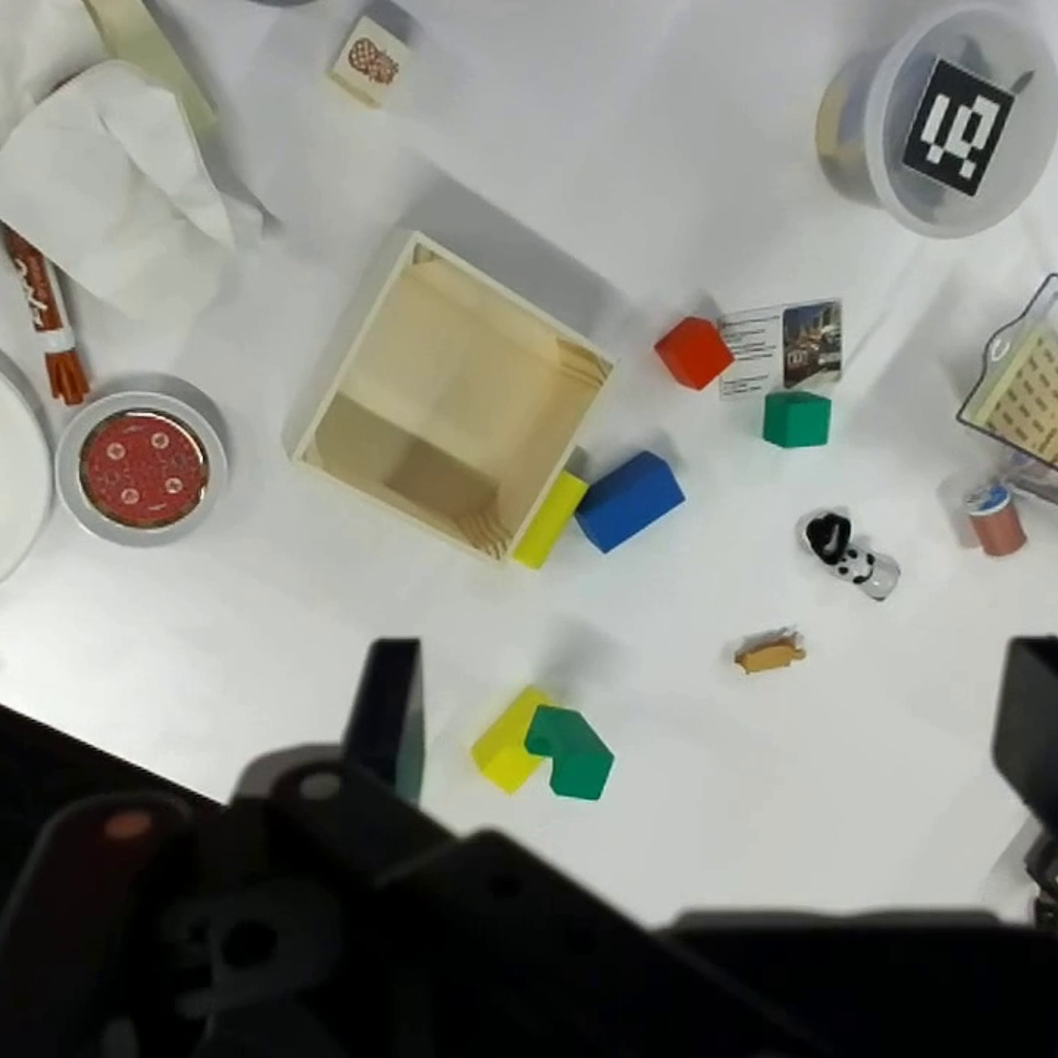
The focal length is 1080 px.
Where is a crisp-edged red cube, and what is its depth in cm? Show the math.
Location: (695, 353)
Opposite edges: (673, 323), (717, 378)
Span in the image = sqrt((717 - 673)^2 + (378 - 323)^2) = 70 px
Real span ≈ 4.2 cm
Depth = focal length * real span / span in the image = 1080 * 4.2 / 70 = 64.8 cm
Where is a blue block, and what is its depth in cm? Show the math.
Location: (628, 503)
Opposite edges: (582, 531), (670, 471)
Span in the image = sqrt((670 - 582)^2 + (531 - 471)^2) = 107 px
Real span ≈ 6.3 cm
Depth = focal length * real span / span in the image = 1080 * 6.3 / 107 = 63.6 cm
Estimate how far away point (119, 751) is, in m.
0.618
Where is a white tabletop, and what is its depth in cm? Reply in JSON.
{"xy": [269, 617], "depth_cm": 62.5}
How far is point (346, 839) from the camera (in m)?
0.105
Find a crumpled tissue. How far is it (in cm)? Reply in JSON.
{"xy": [115, 180], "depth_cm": 50.7}
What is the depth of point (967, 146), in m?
0.579
